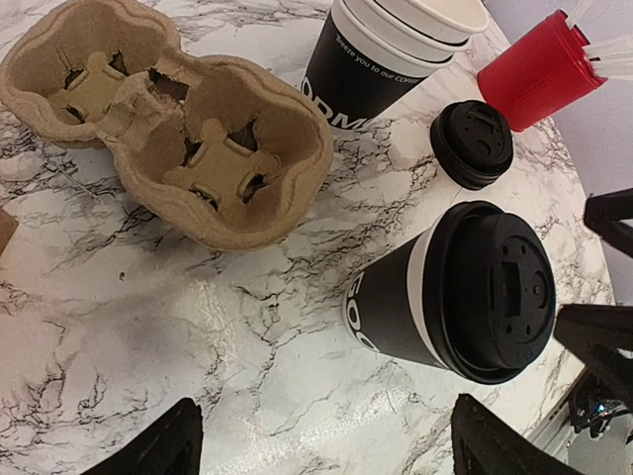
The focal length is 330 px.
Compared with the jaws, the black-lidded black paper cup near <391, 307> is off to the right.
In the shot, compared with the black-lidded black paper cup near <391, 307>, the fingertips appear lower.
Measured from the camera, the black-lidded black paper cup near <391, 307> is 155 mm away.
